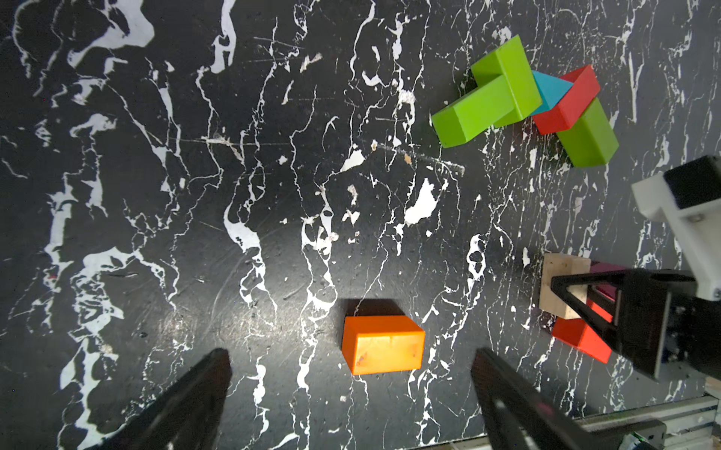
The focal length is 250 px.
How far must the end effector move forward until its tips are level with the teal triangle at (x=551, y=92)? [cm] 18.7
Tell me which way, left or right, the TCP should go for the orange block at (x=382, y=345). right
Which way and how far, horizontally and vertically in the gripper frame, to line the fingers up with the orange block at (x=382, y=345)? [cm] right: 2.2; down: 7.3
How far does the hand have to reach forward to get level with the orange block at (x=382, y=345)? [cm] 6.5
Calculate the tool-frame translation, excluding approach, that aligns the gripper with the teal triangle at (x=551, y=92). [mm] right: 178; up: 82
